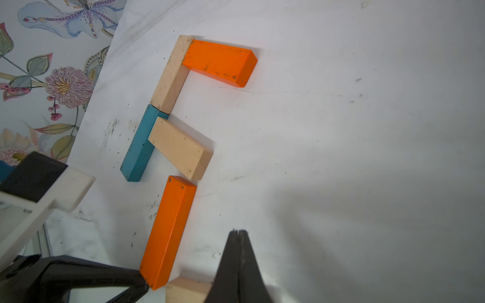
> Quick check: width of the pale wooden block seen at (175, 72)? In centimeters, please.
Looks like 2.9 centimeters.
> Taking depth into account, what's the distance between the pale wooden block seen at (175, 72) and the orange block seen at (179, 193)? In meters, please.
I'd say 0.129 meters.
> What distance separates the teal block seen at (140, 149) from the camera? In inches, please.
Its depth is about 8.0 inches.
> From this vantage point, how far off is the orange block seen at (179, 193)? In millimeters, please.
I'd estimate 153 millimeters.
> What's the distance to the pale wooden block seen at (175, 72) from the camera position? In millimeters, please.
Its depth is about 197 millimeters.
